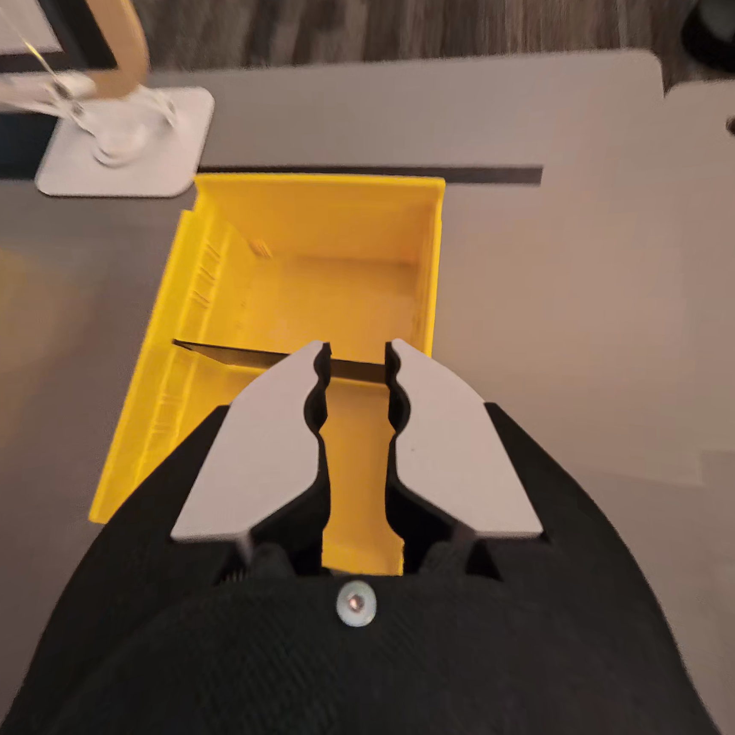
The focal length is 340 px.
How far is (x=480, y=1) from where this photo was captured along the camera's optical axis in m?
1.386

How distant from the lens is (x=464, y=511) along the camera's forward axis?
0.068 meters

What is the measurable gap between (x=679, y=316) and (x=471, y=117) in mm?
302

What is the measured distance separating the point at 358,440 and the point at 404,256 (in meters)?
0.185

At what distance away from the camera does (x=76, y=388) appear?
1.217 ft

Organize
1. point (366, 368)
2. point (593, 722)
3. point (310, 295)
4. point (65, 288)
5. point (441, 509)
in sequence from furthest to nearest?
1. point (65, 288)
2. point (310, 295)
3. point (366, 368)
4. point (441, 509)
5. point (593, 722)

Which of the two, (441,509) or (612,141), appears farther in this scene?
(612,141)

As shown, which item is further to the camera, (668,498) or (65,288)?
(65,288)

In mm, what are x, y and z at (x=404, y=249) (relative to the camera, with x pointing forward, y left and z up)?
(333, -36, 114)

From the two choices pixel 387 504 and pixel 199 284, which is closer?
pixel 387 504

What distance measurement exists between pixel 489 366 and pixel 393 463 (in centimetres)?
27.1

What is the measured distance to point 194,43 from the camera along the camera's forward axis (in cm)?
155.3

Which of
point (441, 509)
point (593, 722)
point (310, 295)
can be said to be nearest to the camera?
point (593, 722)

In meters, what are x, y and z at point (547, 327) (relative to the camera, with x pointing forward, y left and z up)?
(0.328, -0.171, 0.038)

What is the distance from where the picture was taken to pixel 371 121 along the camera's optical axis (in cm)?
41.0

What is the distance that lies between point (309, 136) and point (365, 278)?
209mm

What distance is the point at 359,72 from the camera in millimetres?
429

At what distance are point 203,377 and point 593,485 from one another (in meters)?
0.354

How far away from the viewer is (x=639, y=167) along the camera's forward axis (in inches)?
13.99

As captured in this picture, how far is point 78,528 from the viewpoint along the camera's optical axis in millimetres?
333

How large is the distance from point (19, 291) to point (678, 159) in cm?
77.8

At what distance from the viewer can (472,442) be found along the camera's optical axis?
3.29 inches

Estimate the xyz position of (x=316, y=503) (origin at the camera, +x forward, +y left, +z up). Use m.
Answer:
(0.072, 0.011, -0.029)
